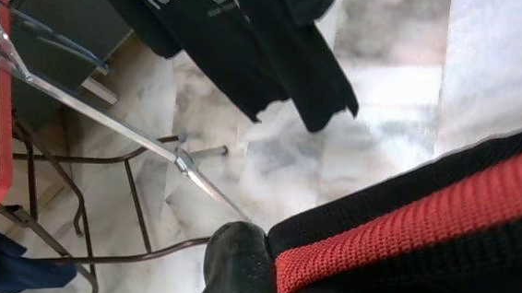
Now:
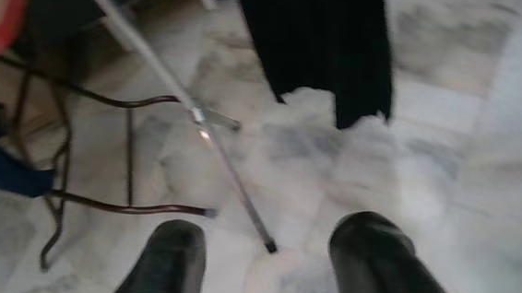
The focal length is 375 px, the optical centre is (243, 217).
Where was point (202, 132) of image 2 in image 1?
[190, 174]
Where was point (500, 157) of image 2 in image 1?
[469, 118]
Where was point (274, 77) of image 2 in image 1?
[242, 102]
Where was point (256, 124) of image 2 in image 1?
[242, 144]
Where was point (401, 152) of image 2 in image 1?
[377, 137]
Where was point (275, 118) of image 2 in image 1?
[256, 134]
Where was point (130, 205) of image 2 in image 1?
[150, 250]
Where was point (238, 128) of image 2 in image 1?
[226, 152]
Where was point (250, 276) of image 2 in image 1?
hidden
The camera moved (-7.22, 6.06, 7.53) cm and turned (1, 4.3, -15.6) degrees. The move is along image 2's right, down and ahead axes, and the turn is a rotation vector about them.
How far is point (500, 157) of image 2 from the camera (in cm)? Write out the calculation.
In image 1: (469, 118)
Lens distortion: small
With the camera's turn undone = (469, 118) rotated by (-1, -4.3, 15.6) degrees = (448, 187)
Shift in x = 448 - 500 = -52 px
Pixels from centre = 448 - 243 = 205 px
Depth = (focal length · move right - pixels from centre · move ahead) / shift = (375 · (-7.22) - 205 · 7.53) / (-52) = (-2707.5 - 1543.65) / (-52) = -4251.15 / (-52) = 81.8 cm
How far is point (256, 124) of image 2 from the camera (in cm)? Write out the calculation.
In image 1: (242, 144)
Lens distortion: small
With the camera's turn undone = (242, 144) rotated by (-1, -4.3, 15.6) degrees = (233, 149)
Shift in y = 149 - 124 = 25 px
Pixels from centre = 149 - 217 = -68 px
Depth = (focal length · move down - pixels from centre · move ahead) / shift = (375 · 6.06 - (-68) · 7.53) / 25 = (2272.5 - (-512.04)) / 25 = 2784.54 / 25 = 111.4 cm
